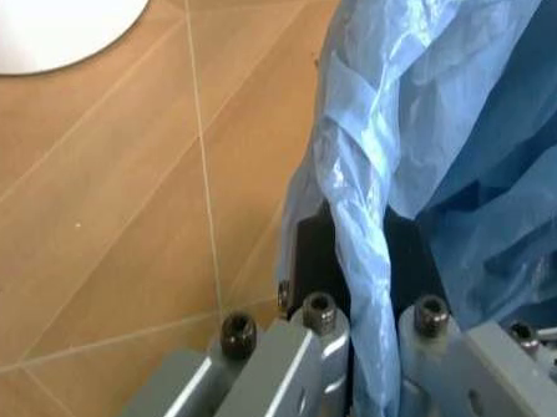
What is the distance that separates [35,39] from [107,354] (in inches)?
13.07

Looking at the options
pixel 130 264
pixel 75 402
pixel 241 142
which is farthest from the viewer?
pixel 241 142

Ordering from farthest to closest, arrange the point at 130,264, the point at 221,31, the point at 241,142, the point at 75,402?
the point at 221,31 > the point at 241,142 > the point at 130,264 > the point at 75,402

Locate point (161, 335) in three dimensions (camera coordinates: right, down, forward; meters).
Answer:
(-0.121, 0.100, 0.433)

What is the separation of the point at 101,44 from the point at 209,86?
0.527ft

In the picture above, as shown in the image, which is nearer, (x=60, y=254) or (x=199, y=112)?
(x=60, y=254)

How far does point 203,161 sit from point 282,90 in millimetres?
146

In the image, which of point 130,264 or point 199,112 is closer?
point 130,264

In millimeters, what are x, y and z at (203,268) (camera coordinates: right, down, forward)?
(-83, 51, 466)

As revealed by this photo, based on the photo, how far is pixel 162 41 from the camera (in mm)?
622

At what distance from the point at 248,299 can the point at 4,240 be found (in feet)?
0.907

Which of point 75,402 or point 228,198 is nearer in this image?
point 75,402

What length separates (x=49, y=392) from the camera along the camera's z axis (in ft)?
1.338

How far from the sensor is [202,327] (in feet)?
1.435

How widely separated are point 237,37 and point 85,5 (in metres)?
0.208

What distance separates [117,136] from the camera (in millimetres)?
542

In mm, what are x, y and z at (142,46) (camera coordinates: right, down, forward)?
(-199, -181, 617)

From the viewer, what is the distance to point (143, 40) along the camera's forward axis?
24.49 inches

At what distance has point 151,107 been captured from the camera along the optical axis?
56.5cm

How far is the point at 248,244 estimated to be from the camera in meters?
0.481

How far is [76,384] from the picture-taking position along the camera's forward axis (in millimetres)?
412

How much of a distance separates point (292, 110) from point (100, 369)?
13.37 inches

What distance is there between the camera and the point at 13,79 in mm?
578
